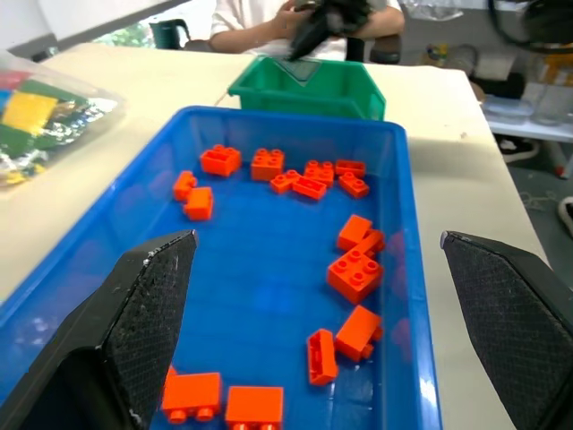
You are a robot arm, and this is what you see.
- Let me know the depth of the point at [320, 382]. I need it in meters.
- About 0.212 m
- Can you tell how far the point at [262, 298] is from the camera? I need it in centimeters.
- About 26.3 cm
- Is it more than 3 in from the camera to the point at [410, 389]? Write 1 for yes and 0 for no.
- 1
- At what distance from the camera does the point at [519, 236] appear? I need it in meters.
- About 0.326 m
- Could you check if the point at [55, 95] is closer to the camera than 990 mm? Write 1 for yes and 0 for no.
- 1
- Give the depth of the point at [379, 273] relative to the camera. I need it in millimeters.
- About 259 mm
